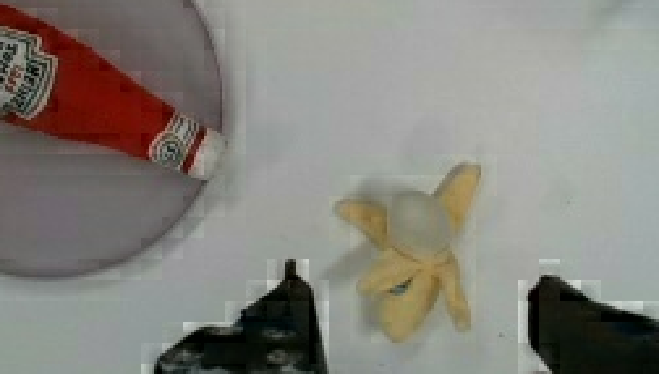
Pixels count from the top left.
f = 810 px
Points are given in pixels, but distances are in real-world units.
distance between the point at (574,132) and the point at (163,1):
30.6 cm
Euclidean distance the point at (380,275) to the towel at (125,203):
not in view
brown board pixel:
brown board not visible
pixel of the banana:
(406,260)
